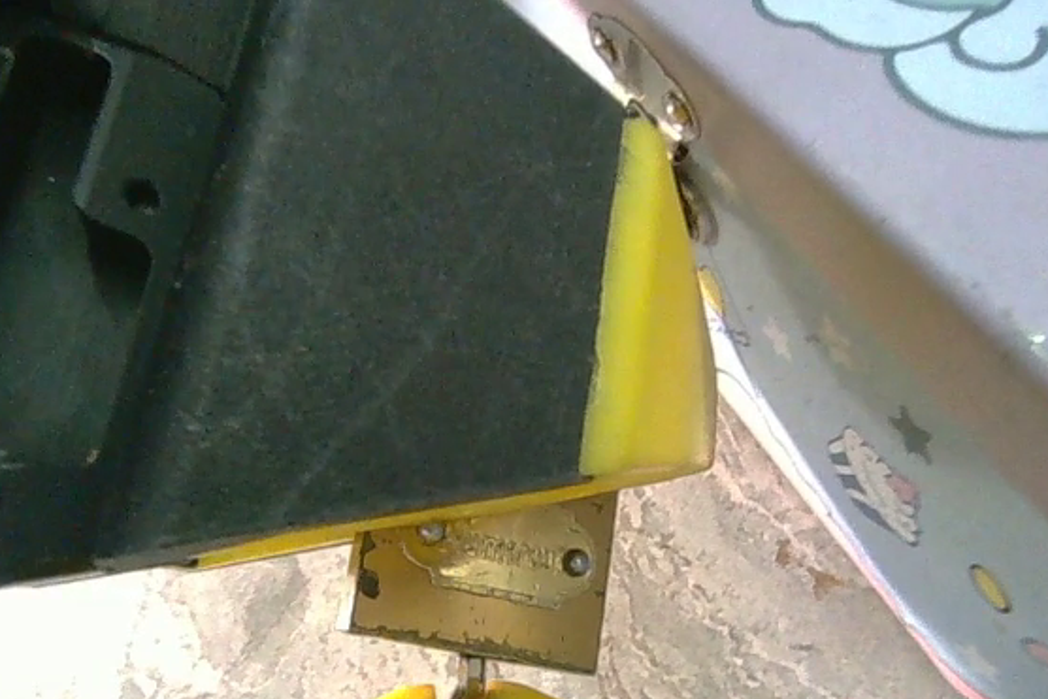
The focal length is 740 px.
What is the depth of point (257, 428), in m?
0.05
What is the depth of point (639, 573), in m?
0.13
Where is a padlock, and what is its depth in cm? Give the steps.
Position in the image: (483, 583)
Opposite edges: (352, 551), (606, 585)
Size in the image = sqrt((606 - 352)^2 + (585 - 551)^2) = 256 px
True size: about 3.0 cm
Depth = focal length * true size / size in the image = 740 * 3.0 / 256 = 8.7 cm
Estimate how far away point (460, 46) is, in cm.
6.1
